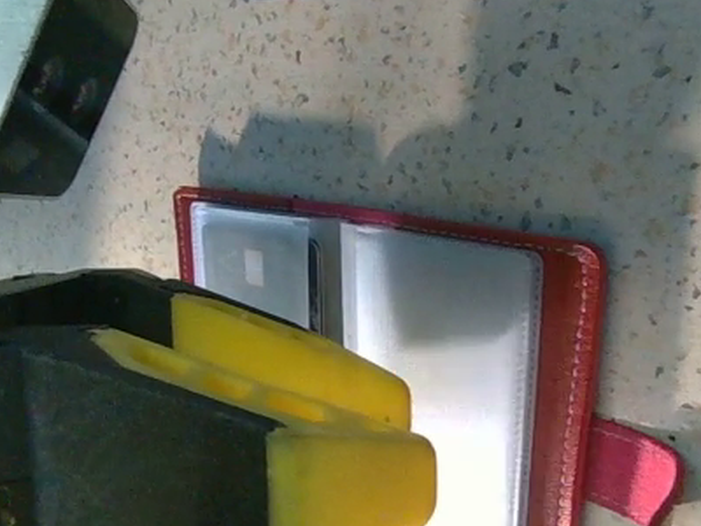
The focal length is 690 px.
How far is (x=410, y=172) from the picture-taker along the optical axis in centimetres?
18.1

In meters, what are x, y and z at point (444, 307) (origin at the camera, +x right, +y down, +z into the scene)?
(0.023, 0.011, 0.170)

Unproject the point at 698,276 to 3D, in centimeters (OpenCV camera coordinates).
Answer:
(6.9, 0.3, 13.5)

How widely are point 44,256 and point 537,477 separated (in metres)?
0.282

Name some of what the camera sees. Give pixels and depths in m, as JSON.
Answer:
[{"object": "holder", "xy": [453, 362], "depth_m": 0.171}]

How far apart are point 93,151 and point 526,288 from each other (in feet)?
0.695

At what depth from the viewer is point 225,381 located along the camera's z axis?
0.360 feet

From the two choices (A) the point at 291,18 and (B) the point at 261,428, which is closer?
(B) the point at 261,428

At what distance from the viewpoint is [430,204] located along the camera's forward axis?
0.178 m

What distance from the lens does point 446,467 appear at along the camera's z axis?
179 millimetres

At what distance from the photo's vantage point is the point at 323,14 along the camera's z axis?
19.2 centimetres

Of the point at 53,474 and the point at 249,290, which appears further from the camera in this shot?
the point at 249,290

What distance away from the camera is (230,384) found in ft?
0.360

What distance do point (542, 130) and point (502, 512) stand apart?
3.67 inches

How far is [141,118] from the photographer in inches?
10.44

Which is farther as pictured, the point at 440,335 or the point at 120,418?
the point at 440,335

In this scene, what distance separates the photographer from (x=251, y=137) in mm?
223

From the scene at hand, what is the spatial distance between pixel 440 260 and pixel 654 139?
0.182ft
